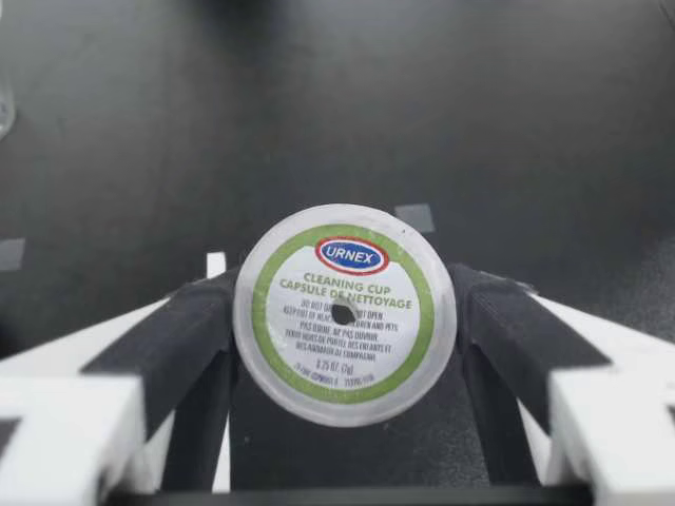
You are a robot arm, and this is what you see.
Say which is nearer to the lens: the surface at [458, 44] or the surface at [438, 240]. Tell me briefly.
That's the surface at [438, 240].
If I'm looking through this camera, how far away is the surface at [618, 268] (centimetres)? Tell me briefly.
Close to 34.1cm.
Give the depth of the surface at [282, 81] relative to the camera. In centimetres, please. Tell me briefly.
About 39.7cm from the camera.
Please report the distance between the lens and the surface at [637, 275]. In centimetres, please. Tell me briefly.
The camera is 33.9cm from the surface at [637, 275].
Please tell me the depth of the surface at [602, 212] as seen from the camera. In centimetres, please. Tell me briefly.
About 35.9cm from the camera.
Give the depth of the surface at [404, 324] relative to the camera. In centimetres, please. Tell me briefly.
It's roughly 11.3cm from the lens.
